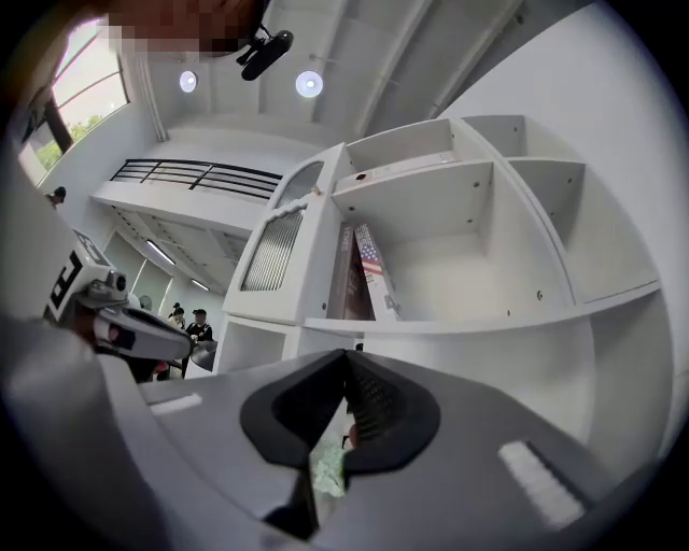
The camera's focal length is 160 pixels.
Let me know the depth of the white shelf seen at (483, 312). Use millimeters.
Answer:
around 337 millimeters
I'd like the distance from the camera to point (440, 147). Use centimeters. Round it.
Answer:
around 45 centimeters
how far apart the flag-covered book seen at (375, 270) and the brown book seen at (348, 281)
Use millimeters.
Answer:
around 64 millimeters
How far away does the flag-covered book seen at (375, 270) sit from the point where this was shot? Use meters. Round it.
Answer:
around 0.33 meters
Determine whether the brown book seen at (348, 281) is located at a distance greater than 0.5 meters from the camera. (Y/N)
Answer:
N
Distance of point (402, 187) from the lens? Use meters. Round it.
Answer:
around 0.34 meters
